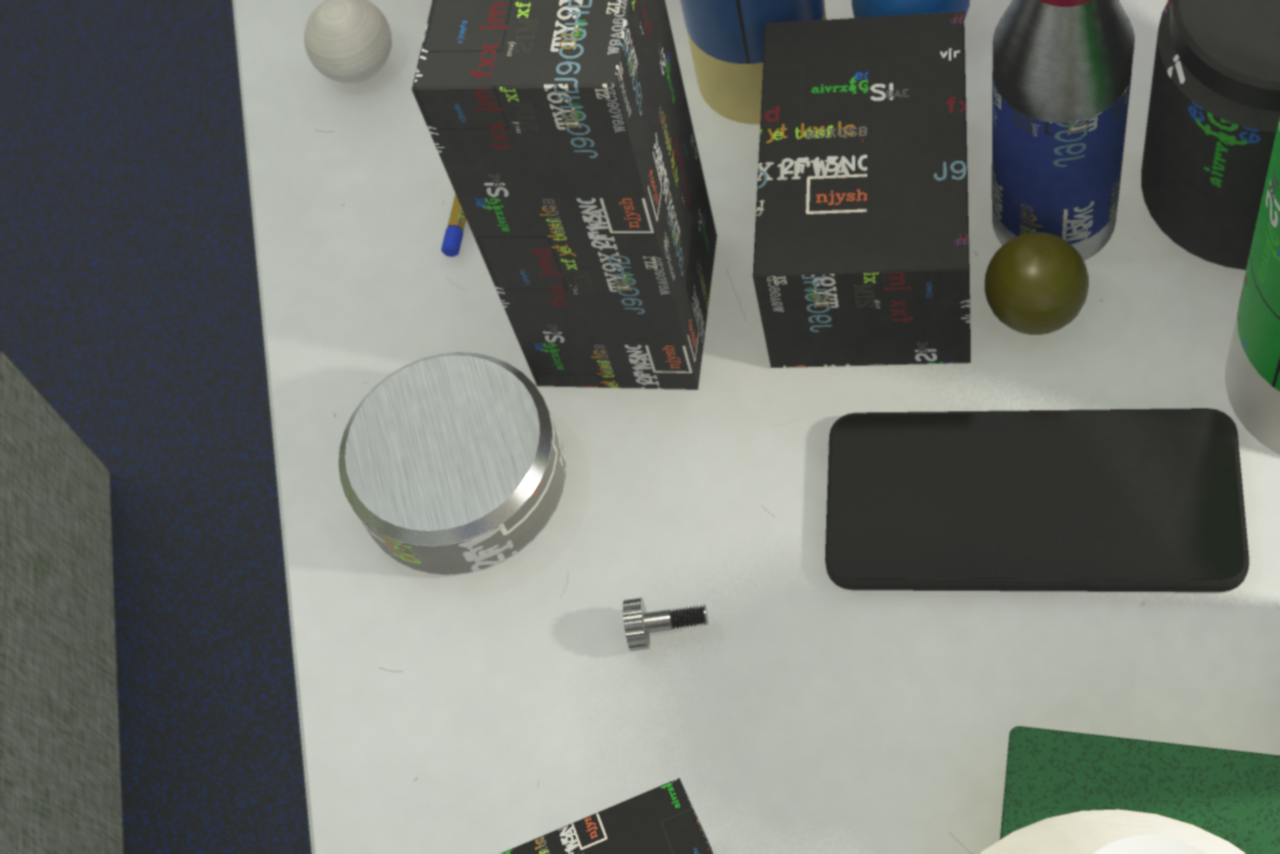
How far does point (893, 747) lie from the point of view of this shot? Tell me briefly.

Point (893, 747) lies at roughly 63.9 centimeters from the camera.

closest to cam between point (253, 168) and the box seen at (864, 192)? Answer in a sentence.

Between the box seen at (864, 192) and point (253, 168), the nearer to the camera turns out to be the box seen at (864, 192).

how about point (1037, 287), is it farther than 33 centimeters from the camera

Yep.

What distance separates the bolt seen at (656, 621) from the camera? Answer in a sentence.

The picture puts the bolt seen at (656, 621) at a depth of 66.3 centimeters.

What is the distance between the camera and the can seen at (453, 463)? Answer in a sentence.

The camera is separated from the can seen at (453, 463) by 68.6 centimeters.

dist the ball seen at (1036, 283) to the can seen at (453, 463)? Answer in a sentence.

The estimated distance from the can seen at (453, 463) to the ball seen at (1036, 283) is 23.1 centimeters.

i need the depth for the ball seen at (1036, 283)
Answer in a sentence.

Judging by eye, the ball seen at (1036, 283) is 68.0 centimeters from the camera.

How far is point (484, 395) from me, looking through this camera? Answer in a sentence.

The estimated depth of point (484, 395) from the camera is 69.8 centimeters.

